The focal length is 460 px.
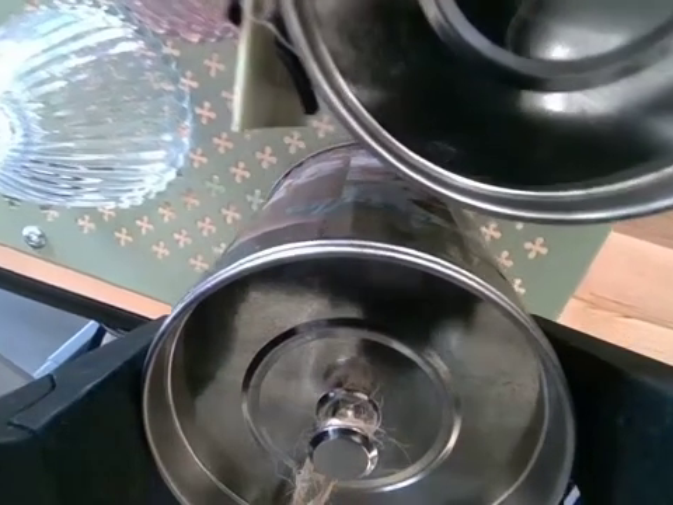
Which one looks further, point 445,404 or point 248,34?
point 445,404

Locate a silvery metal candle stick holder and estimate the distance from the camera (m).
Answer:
[356, 372], 0.081 m

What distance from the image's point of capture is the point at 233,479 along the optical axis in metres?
0.09

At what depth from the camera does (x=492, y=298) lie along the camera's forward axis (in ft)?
0.23

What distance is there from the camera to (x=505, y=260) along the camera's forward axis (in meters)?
0.15

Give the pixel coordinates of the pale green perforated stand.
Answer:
[180, 218]

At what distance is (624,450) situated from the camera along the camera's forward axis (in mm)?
77

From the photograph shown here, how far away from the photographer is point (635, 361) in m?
0.08

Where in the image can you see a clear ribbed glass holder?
(68, 104)

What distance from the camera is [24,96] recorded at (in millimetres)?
122

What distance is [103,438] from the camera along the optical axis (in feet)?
0.23

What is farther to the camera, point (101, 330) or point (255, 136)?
point (101, 330)

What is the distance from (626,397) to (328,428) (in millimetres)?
49

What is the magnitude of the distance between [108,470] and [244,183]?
0.356ft

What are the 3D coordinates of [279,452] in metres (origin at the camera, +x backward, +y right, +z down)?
(-0.090, -0.011, 0.040)

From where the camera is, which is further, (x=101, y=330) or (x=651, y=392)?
(x=101, y=330)

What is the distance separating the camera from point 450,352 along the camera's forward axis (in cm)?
7.8

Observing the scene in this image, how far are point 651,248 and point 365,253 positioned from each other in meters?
0.30

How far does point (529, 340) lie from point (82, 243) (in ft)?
0.56

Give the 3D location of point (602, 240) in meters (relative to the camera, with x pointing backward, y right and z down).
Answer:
(-0.152, 0.087, -0.004)
